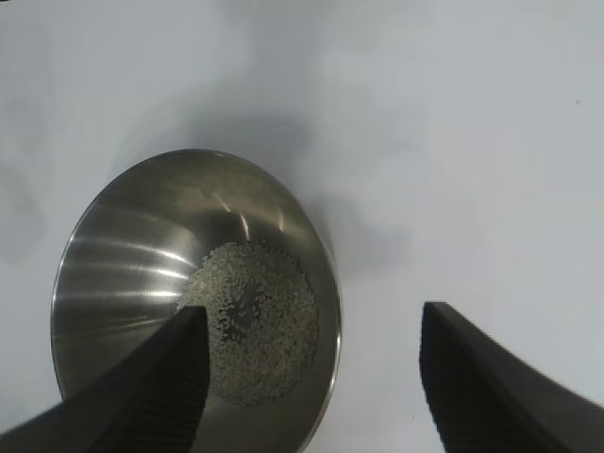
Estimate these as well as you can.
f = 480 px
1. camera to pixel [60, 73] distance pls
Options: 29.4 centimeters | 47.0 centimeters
47.0 centimeters
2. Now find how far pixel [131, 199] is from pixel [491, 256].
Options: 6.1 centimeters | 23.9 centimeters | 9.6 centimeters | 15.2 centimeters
23.9 centimeters
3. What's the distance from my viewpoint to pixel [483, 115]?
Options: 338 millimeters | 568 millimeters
338 millimeters
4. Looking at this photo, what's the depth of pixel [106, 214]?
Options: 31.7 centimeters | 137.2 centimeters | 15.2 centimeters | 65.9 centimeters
31.7 centimeters
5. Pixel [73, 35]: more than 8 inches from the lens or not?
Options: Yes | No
Yes
